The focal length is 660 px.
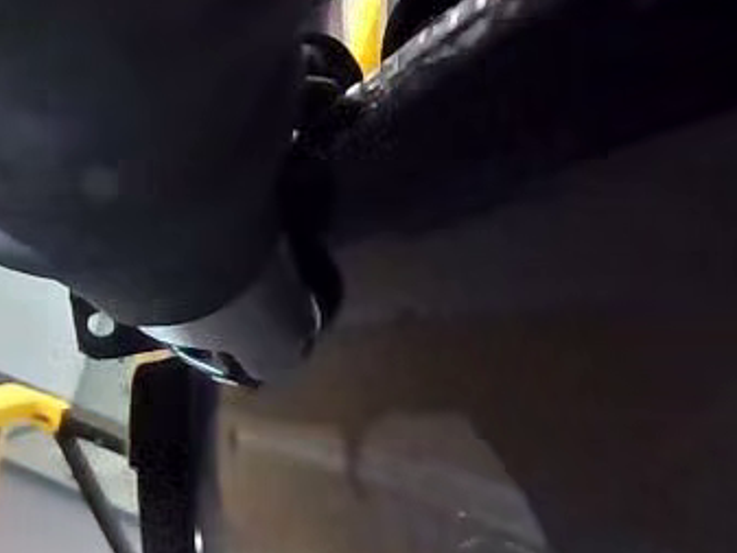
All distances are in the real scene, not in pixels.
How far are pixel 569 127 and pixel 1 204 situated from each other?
0.061 metres

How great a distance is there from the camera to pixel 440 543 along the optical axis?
0.391 ft

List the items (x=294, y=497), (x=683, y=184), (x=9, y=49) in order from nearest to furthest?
(x=9, y=49) → (x=683, y=184) → (x=294, y=497)

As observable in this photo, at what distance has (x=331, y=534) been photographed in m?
0.140

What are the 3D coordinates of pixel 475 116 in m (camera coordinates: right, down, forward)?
(0.012, -0.019, 0.080)

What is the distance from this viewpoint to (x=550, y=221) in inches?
3.53

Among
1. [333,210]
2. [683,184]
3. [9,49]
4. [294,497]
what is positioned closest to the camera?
[9,49]

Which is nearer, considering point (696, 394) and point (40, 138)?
point (40, 138)

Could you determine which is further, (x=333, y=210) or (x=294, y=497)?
(x=294, y=497)

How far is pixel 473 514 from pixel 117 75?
0.092 meters

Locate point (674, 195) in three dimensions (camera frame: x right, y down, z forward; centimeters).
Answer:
(3.4, -0.9, 7.9)

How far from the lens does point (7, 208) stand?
0.193 feet

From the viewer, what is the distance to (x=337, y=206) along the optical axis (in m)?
0.098

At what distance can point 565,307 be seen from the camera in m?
0.096

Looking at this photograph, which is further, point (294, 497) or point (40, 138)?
point (294, 497)

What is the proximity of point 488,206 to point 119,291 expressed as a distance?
5.0cm

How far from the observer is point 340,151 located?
0.088 meters

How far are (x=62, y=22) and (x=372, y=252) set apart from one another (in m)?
0.064

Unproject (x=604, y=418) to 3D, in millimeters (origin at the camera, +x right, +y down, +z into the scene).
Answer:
(32, 20, 95)

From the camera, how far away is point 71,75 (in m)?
0.049

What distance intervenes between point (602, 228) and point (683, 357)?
1.9 cm

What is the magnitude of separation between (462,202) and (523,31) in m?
0.026

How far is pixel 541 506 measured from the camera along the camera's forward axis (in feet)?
0.340
